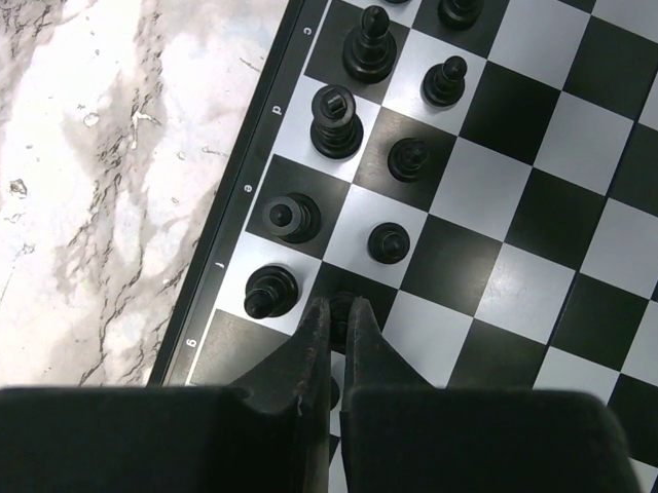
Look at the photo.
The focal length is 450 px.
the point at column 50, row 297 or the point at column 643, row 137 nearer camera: point at column 643, row 137
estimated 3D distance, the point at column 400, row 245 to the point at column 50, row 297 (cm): 14.8
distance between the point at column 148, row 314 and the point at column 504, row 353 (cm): 14.7
